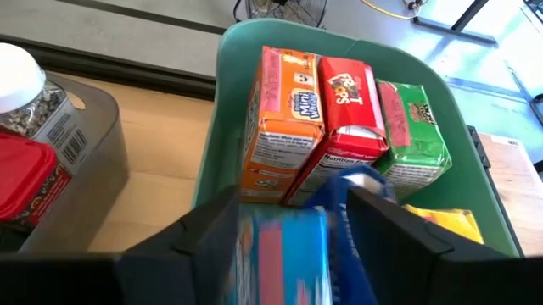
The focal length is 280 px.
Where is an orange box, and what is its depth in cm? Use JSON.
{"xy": [284, 119], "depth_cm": 15.9}
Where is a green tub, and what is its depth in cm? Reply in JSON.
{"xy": [229, 101], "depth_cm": 23.8}
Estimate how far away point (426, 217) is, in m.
0.149
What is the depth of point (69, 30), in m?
1.428
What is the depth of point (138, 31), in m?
1.534
